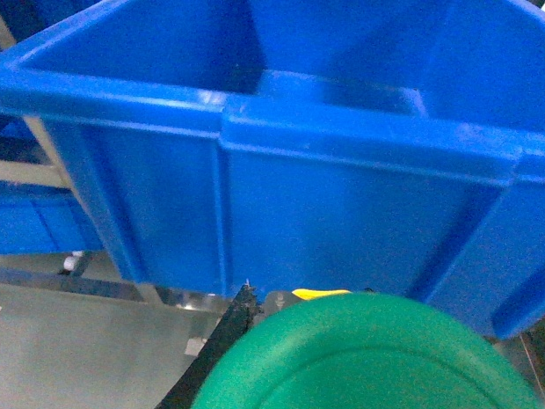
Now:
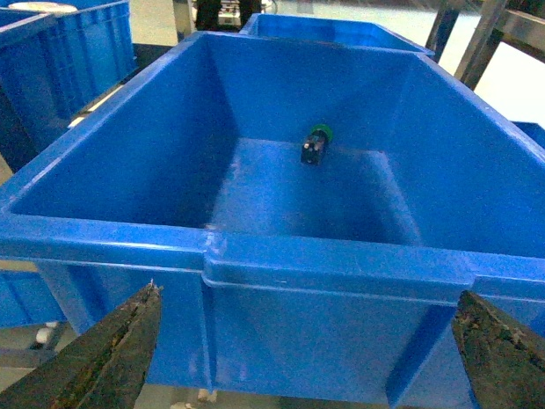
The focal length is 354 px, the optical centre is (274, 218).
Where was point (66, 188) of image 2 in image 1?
[80, 64]
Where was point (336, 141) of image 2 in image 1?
[366, 76]
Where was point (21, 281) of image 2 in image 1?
[48, 208]
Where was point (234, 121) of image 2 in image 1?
[260, 49]
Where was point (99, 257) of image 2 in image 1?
[111, 115]
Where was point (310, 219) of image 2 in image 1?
hidden
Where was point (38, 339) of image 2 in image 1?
[65, 265]
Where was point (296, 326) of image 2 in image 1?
[316, 218]
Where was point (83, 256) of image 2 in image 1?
[93, 113]
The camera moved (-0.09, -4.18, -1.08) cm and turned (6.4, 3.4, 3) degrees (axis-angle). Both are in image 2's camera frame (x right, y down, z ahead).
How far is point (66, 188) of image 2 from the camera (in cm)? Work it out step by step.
In image 1: (80, 64)
Lens distortion: small
Corrected for the turn = (80, 64) rotated by (-6.4, -3.4, -3) degrees = (53, 115)
Disparity in y = 115 − 188 = -73 px
Pixels from centre = 115 − 218 = -103 px
Depth = (focal length × move down − pixels from centre × move ahead) ÷ disparity = (354 × (-4.18) − (-103) × (-1.08)) ÷ (-73) = (-1479.72 − 111.24) ÷ (-73) = -1590.96 ÷ (-73) = 21.8 cm
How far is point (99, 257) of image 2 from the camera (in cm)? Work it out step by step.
In image 1: (111, 115)
Lens distortion: small
Corrected for the turn = (111, 115) rotated by (-6.4, -3.4, -3) degrees = (85, 163)
Disparity in y = 163 − 257 = -94 px
Pixels from centre = 163 − 218 = -55 px
Depth = (focal length × move down − pixels from centre × move ahead) ÷ disparity = (354 × (-4.18) − (-55) × (-1.08)) ÷ (-94) = (-1479.72 − 59.4) ÷ (-94) = -1539.12 ÷ (-94) = 16.4 cm
